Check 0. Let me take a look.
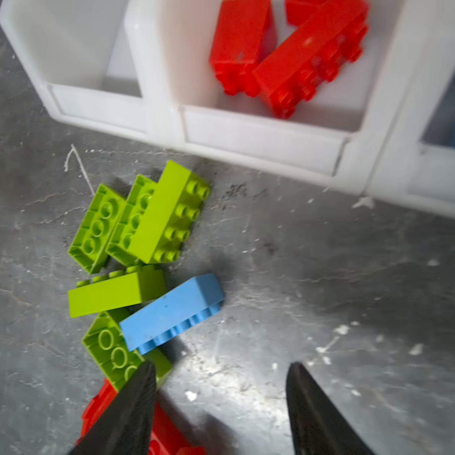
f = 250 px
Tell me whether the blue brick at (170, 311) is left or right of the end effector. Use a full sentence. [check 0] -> With respect to the fingers, the blue brick at (170, 311) is located on the left.
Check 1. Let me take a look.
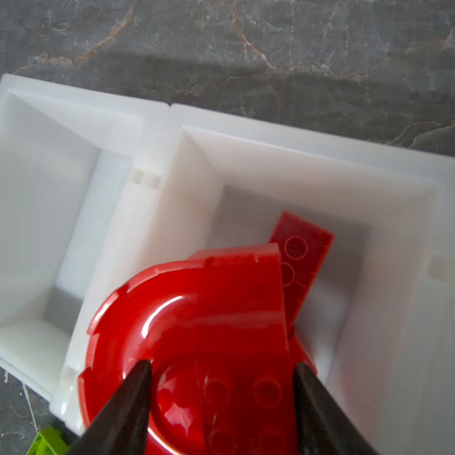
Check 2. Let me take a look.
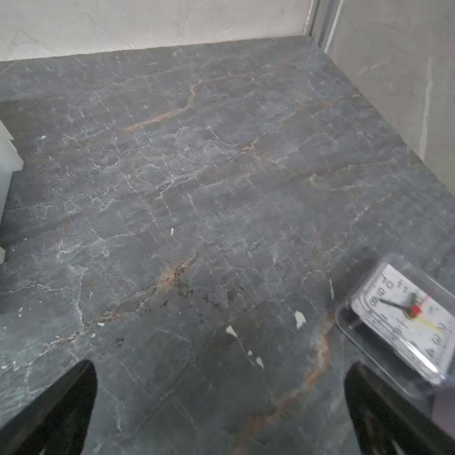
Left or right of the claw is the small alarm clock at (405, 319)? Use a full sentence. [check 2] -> To grasp the small alarm clock at (405, 319), the jaws have to slide right.
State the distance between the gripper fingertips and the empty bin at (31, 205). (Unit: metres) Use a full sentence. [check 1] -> From the fingertips, the distance to the empty bin at (31, 205) comes to 0.174 meters.
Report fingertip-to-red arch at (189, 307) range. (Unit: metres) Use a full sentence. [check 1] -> Distance from the claw tips to the red arch at (189, 307) is estimated at 0.028 meters.
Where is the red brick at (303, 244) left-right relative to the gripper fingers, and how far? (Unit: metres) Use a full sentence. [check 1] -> I need to move sideways to line up with the red brick at (303, 244), and the move is 0.047 meters to the right.
